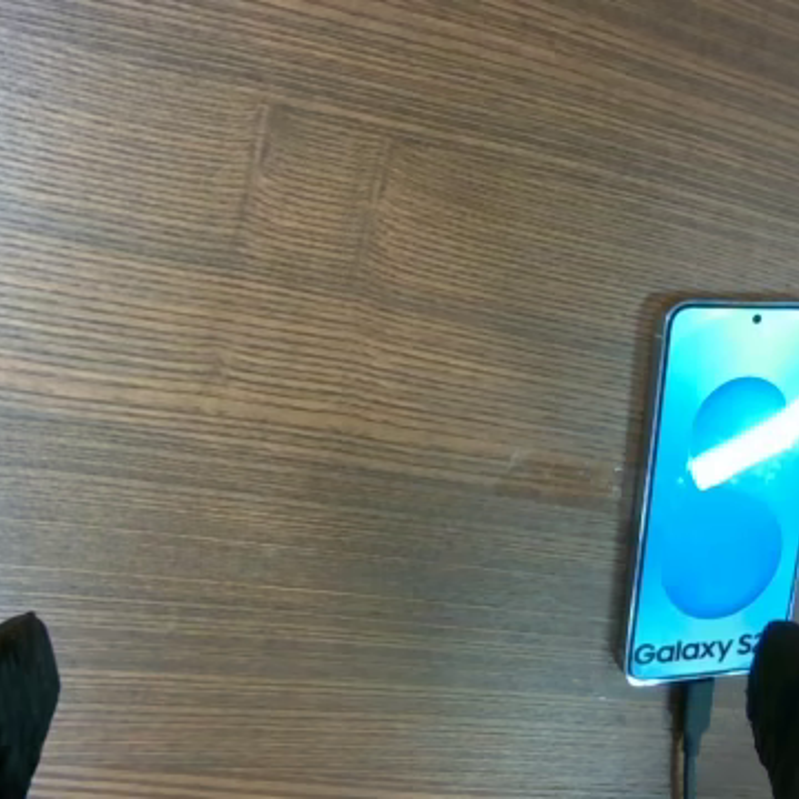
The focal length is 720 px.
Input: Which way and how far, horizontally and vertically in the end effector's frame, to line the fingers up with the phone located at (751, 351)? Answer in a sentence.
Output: It's 11.8 centimeters to the right and 2.3 centimeters down in the gripper's frame.
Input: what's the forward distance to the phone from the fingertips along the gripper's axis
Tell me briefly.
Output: 16.3 centimeters ahead.
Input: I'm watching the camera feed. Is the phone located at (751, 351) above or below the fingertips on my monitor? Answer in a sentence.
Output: In the photo, the phone located at (751, 351) is above the fingertips.
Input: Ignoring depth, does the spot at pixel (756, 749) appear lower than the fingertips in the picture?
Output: Yes.
